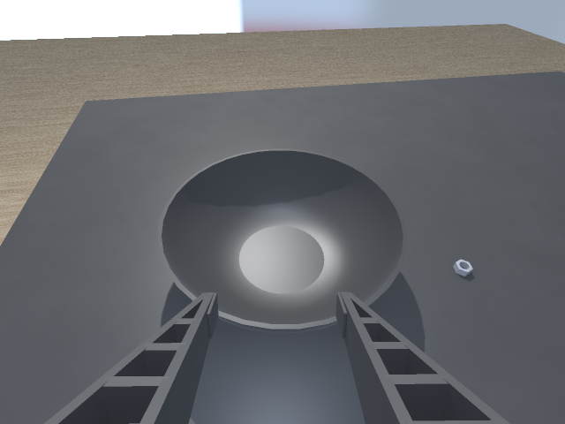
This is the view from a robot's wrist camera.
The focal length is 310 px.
Which sits further from the lens, the nut located at column 463, row 265 or the point at column 264, row 380? -> The nut located at column 463, row 265.
Which sits further from the lens, the point at column 221, row 274 or the point at column 258, row 192? -> The point at column 258, row 192.
Which sits further from the lens, the point at column 536, row 114 or the point at column 339, row 226? -> The point at column 536, row 114.
Which sits further from the lens, the point at column 419, row 257 or the point at column 274, row 127? -> The point at column 274, row 127.
how far between the point at column 264, row 380 and the nut located at column 463, row 265 -> ~8.2 in.
How far is it from the point at column 274, row 127 over to the point at column 536, row 114? -> ~17.8 in.
